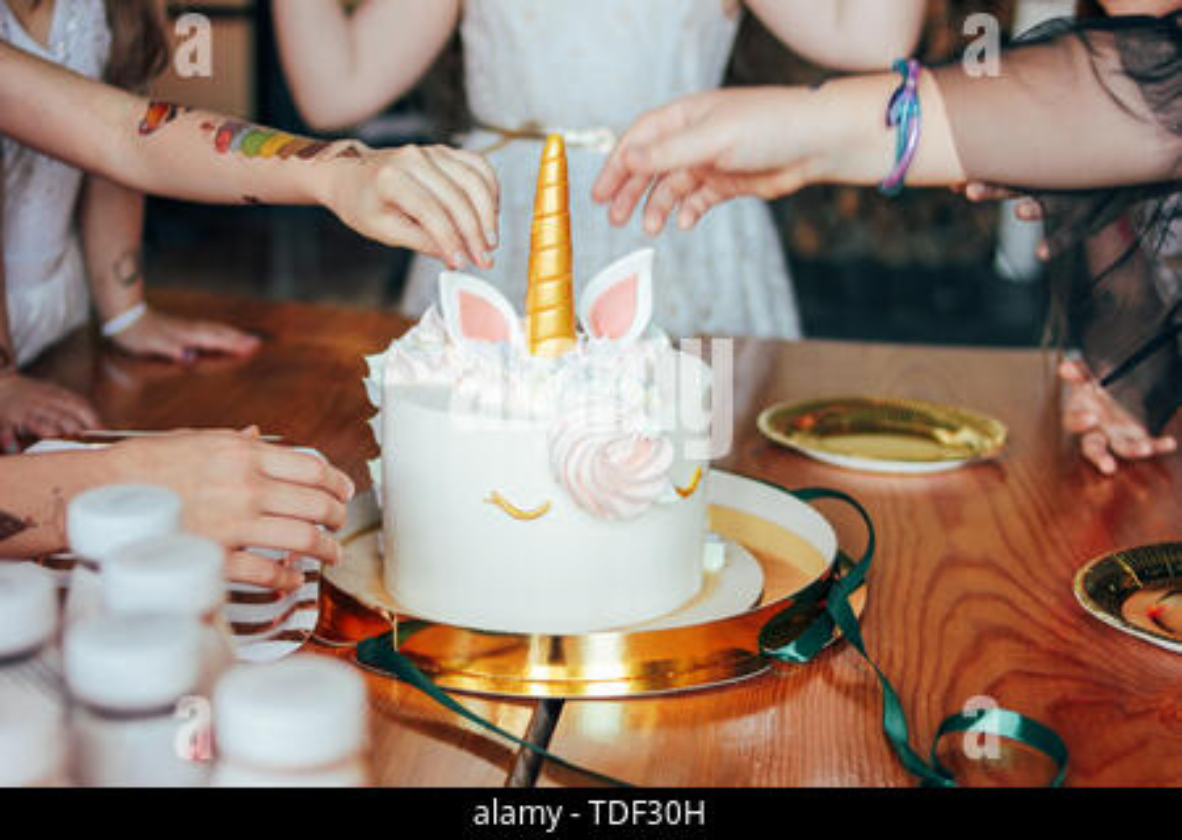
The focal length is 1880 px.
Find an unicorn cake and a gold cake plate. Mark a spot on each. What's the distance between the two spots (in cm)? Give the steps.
Unicorn cake: pixel (542, 447), depth ≈ 99.6 cm
Gold cake plate: pixel (610, 654), depth ≈ 99.0 cm
Difference across the image ≈ 11.5 cm
Depth difference = 99.6 - 99.0 = 0.6 cm
Distance = sqrt(difference across the image^2 + depth difference^2) = sqrt(11.5^2 + 0.6^2) = 11.5 cm
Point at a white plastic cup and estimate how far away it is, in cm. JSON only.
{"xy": [132, 699], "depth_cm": 72.8}
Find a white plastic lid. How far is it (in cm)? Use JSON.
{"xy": [290, 712], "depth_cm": 71.5}
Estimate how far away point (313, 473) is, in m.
1.024
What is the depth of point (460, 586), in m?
1.035
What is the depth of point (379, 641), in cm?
100.5
